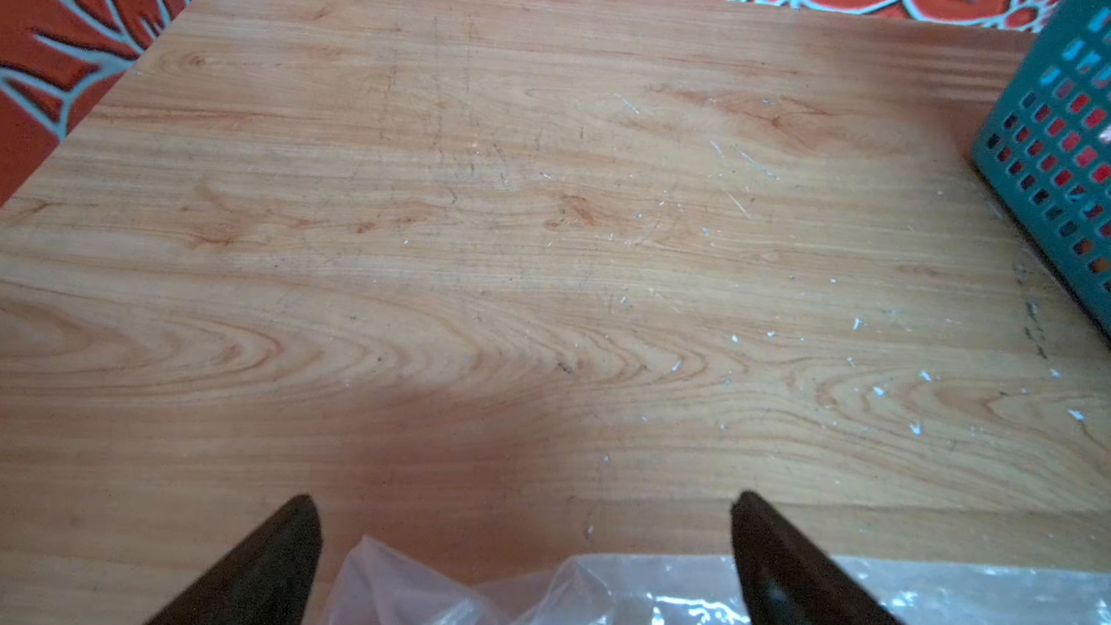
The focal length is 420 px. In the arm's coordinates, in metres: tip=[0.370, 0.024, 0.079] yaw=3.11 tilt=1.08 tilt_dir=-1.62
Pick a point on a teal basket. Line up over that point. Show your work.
Teal basket: at (1017, 160)
Spot straight below the gripper: (510, 546)
Offset right in the picture ~ 0.292 m
Offset up in the picture ~ 0.176 m
Picture right, in the arm's axes = (cos(yaw), sin(yaw)) = (cos(3.11), sin(3.11)) = (-1.000, 0.032)
Picture up, in the arm's axes = (-sin(yaw), cos(yaw)) = (-0.032, -1.000)
Move = offset right * picture right + offset up * picture up = 0.292 * (-1.000, 0.032) + 0.176 * (-0.032, -1.000) = (-0.298, -0.167) m
Target = tip + move = (0.370, 0.024) + (-0.298, -0.167) = (0.072, -0.143) m
Length of the move = sqrt((-0.298)**2 + (-0.167)**2) = 0.342 m
Already lined up (within 0.02 m)? 0.342 >= 0.02, so no
